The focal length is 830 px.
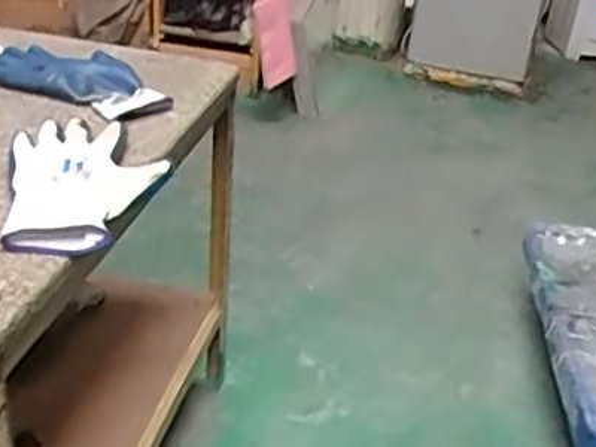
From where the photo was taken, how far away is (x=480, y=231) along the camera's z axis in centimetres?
170.7

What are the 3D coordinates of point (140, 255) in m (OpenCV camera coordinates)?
(-0.301, 0.061, 1.598)

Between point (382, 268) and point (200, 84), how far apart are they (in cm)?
80.7

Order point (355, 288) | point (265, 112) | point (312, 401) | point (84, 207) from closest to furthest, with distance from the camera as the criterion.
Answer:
point (84, 207) → point (312, 401) → point (355, 288) → point (265, 112)

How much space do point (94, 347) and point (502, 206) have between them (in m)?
0.985

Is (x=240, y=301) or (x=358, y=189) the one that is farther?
(x=358, y=189)

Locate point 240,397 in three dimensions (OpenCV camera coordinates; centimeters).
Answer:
(-9.0, 27.2, 130.3)

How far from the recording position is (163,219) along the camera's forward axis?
1.714m

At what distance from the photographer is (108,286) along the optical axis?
3.989ft

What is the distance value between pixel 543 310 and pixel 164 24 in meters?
1.367

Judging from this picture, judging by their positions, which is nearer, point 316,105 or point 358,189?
point 358,189

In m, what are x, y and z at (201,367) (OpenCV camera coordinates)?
(-0.151, 0.226, 1.308)

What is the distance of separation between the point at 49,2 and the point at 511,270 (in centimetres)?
148.4

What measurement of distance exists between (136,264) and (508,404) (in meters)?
0.726

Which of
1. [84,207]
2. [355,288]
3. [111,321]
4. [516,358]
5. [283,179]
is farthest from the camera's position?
[283,179]

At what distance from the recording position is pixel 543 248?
57.26 inches

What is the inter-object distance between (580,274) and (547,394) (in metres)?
0.206

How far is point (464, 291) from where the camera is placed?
5.236 feet

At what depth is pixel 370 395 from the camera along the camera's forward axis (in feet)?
4.269

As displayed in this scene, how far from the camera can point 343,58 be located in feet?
8.276

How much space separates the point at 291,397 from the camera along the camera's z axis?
4.262 feet

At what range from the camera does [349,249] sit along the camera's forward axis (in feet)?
5.586

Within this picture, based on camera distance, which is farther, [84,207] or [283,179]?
[283,179]
